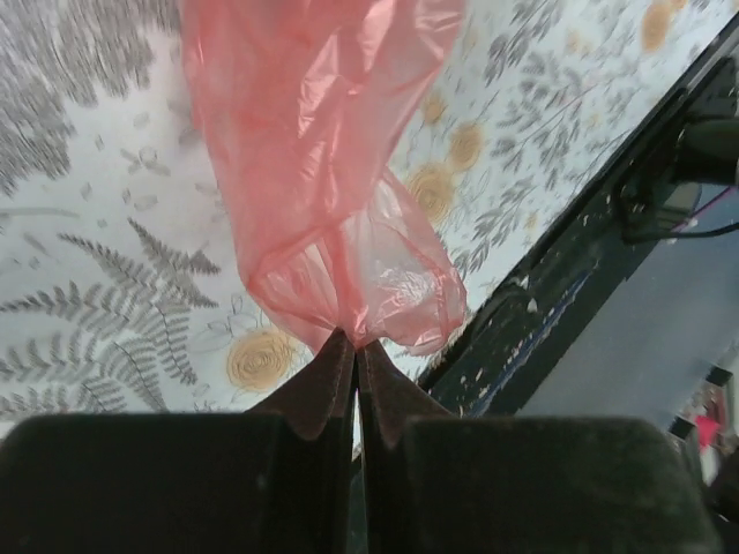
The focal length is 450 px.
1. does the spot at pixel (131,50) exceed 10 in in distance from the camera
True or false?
False.
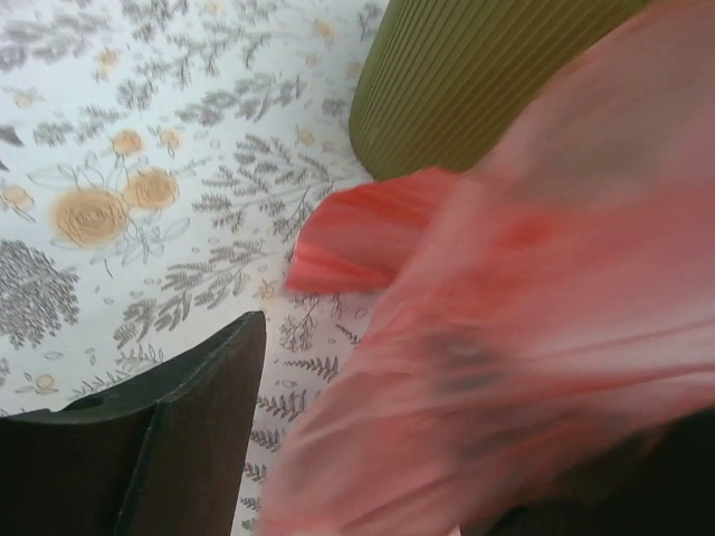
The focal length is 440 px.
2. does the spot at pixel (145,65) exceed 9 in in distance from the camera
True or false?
True.
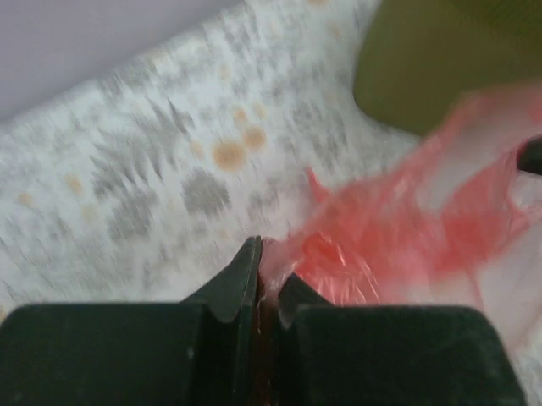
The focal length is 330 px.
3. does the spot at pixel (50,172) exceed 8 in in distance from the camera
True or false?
True.
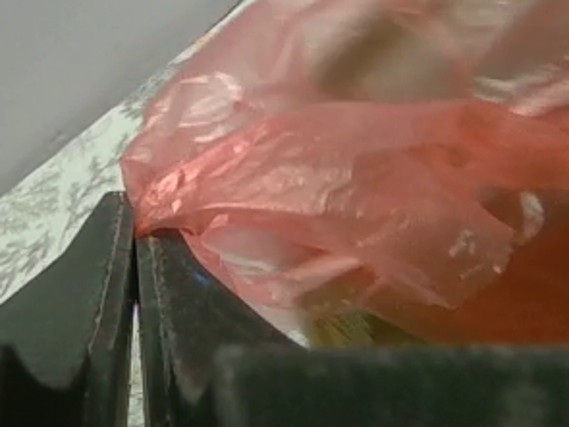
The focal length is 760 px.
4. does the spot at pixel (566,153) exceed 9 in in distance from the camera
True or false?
False.
